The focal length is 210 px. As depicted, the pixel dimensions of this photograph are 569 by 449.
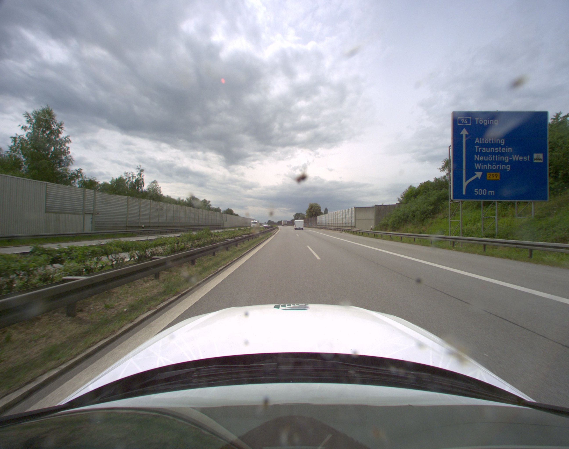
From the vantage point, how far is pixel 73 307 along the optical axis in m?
3.21

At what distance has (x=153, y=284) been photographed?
16.1 feet

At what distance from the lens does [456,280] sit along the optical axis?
5565 millimetres

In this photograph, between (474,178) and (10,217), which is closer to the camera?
(474,178)

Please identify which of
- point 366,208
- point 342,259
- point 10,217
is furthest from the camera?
point 366,208

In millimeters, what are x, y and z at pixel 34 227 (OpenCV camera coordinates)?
(-18918, 279, 15829)

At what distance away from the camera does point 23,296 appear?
90.7 inches

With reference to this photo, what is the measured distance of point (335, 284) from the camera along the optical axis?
5362mm

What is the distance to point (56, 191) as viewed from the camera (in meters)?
17.3

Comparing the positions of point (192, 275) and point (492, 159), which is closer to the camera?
point (192, 275)

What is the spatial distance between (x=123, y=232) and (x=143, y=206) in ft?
20.0

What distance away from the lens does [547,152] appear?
13.6 meters

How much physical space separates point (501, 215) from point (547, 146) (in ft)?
15.8

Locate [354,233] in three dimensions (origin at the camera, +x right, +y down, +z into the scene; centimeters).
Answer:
(976, 151, 3159)

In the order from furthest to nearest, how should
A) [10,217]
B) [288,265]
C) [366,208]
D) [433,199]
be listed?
[366,208] → [433,199] → [10,217] → [288,265]

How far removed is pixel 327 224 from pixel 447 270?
173ft

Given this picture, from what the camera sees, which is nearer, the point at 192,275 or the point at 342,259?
the point at 192,275

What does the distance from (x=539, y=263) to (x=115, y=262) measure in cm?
1311

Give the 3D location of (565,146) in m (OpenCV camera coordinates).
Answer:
(18.26, -5.01, 14.05)

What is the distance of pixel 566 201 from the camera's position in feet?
42.6

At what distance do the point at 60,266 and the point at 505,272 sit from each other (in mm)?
10805

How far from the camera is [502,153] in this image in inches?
538

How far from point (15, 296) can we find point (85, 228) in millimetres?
23190
